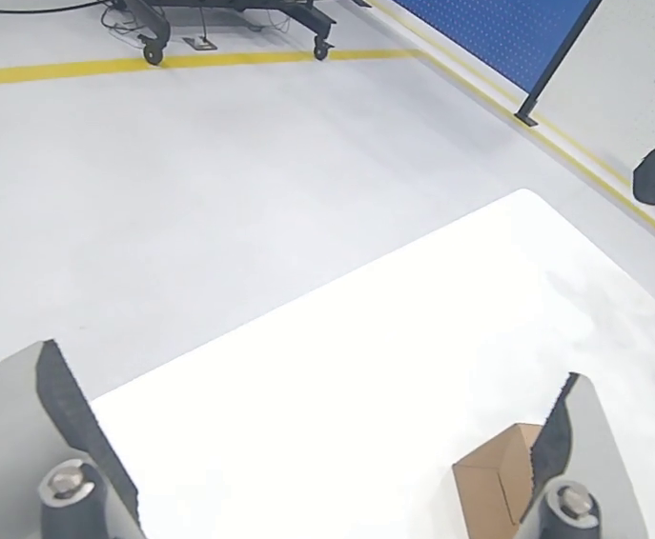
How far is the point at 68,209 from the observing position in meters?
1.266

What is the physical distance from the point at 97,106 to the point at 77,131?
182 millimetres

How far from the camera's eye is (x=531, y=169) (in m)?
2.595

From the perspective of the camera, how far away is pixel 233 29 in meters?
2.509

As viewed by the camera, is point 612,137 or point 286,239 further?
point 612,137

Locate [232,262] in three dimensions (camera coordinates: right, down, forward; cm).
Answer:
(-27.1, -1.8, 132.6)

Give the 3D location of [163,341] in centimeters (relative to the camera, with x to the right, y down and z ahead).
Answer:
(-38.6, 16.7, 106.2)

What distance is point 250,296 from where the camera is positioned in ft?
4.120

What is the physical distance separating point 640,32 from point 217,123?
90.65 inches

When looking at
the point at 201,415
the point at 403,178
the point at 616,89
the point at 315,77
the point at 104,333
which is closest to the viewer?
the point at 201,415

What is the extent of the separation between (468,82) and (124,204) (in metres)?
2.667

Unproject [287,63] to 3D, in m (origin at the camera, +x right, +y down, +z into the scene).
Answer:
(-0.197, -1.003, 2.438)

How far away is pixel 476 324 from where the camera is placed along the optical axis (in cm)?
49.8

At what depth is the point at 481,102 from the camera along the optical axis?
3.056m

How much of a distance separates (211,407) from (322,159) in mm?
1663

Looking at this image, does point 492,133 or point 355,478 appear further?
point 492,133

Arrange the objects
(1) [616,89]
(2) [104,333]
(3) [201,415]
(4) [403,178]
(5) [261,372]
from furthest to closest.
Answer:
(1) [616,89] > (4) [403,178] > (2) [104,333] > (5) [261,372] > (3) [201,415]

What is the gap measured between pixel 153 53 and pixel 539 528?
2.190m

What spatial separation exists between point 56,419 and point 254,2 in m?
2.716

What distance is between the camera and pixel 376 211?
5.797 ft

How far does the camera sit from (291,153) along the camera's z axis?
1.845m

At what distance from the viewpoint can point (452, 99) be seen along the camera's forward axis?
2.915m

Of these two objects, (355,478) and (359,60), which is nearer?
(355,478)
